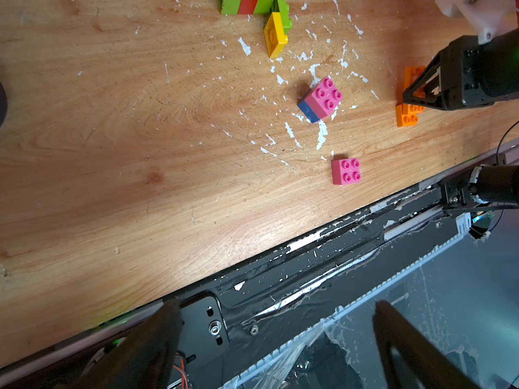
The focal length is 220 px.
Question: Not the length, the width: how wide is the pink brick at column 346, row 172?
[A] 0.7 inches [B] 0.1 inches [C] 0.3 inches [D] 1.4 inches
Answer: [D] 1.4 inches

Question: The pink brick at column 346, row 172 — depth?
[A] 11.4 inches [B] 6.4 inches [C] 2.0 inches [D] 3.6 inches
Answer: [A] 11.4 inches

